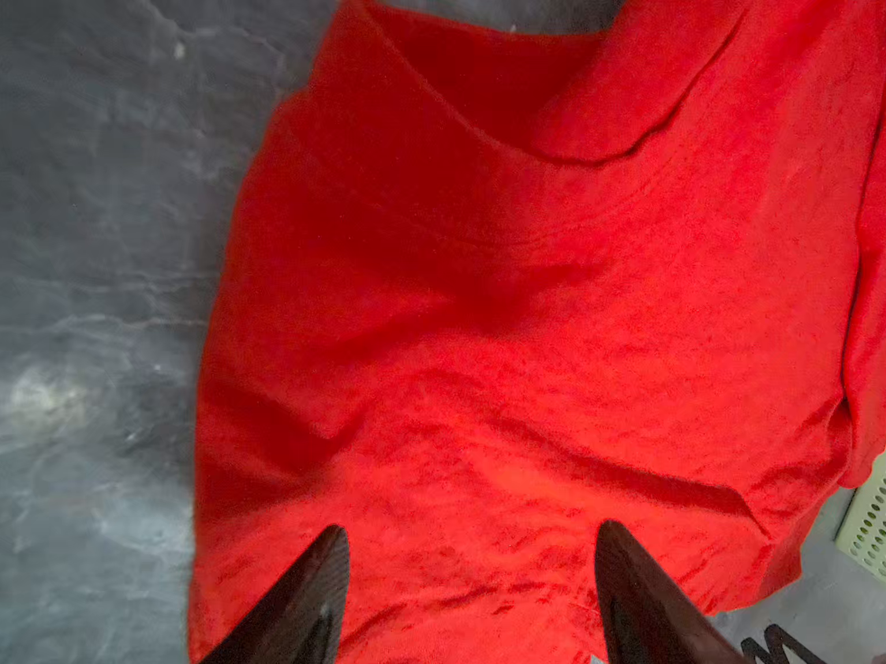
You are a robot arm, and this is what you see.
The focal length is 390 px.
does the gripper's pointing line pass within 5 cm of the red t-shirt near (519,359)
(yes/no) Yes
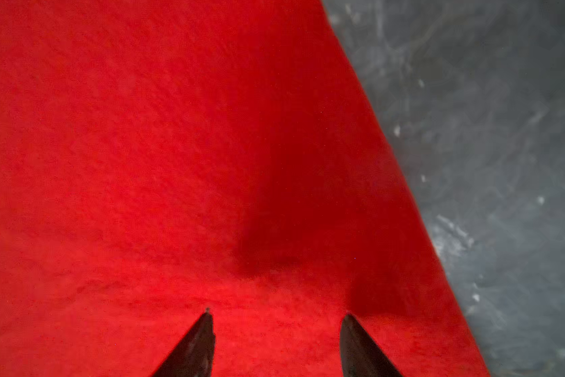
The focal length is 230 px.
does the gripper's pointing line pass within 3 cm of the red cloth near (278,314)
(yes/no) Yes
